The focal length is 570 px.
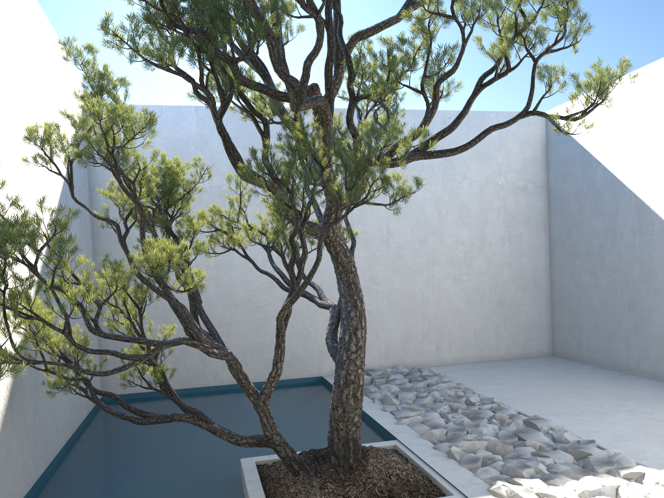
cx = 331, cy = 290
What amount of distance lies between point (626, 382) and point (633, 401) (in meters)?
0.68

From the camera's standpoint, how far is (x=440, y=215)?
20.3 feet

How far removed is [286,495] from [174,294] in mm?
3202

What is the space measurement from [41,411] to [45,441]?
20cm

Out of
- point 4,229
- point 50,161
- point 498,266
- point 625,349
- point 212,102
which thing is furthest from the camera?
point 498,266

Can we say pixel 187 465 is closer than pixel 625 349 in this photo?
Yes

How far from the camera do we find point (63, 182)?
14.2 feet

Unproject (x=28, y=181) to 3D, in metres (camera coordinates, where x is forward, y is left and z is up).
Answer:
(3.40, 1.80, 0.64)

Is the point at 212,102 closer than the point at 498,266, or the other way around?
the point at 212,102

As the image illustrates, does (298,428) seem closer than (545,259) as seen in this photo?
Yes

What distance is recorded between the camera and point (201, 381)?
5674mm

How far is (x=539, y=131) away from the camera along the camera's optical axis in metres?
6.44

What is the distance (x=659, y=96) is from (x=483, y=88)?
3.47 m

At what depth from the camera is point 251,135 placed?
5713 mm

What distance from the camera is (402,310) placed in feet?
20.1

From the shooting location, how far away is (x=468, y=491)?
9.19ft

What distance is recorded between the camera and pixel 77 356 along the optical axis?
2.69 metres

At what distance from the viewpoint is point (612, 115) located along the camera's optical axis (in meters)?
5.43

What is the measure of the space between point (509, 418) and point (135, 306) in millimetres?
2638

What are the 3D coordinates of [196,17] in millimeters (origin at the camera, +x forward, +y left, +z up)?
(2184, 517, 1039)

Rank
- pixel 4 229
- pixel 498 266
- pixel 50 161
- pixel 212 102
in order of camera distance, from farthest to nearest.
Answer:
pixel 498 266
pixel 50 161
pixel 212 102
pixel 4 229

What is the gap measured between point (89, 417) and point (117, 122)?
3.55m

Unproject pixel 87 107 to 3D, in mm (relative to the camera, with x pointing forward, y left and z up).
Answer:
(1918, 816, 611)
